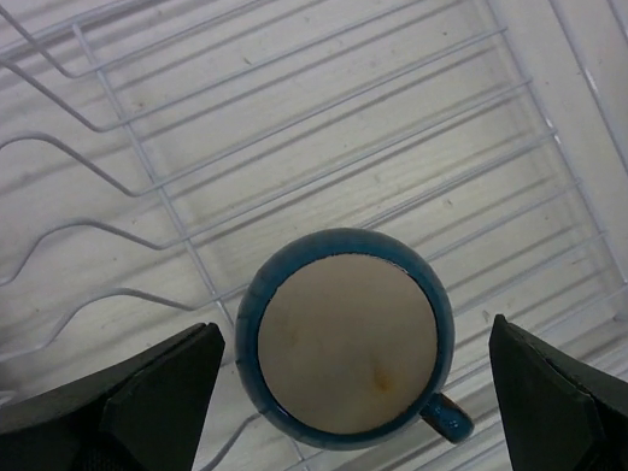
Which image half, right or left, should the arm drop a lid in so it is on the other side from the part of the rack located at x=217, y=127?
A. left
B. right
B

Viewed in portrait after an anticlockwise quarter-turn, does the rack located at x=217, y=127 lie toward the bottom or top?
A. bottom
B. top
A

